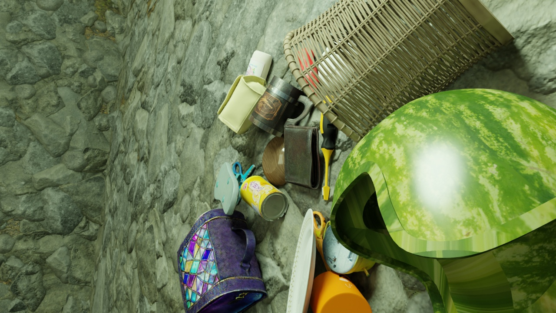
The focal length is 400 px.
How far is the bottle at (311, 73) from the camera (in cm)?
81.6
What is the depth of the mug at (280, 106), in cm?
84.1
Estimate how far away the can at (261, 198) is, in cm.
86.4
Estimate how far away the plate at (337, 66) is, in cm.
76.4
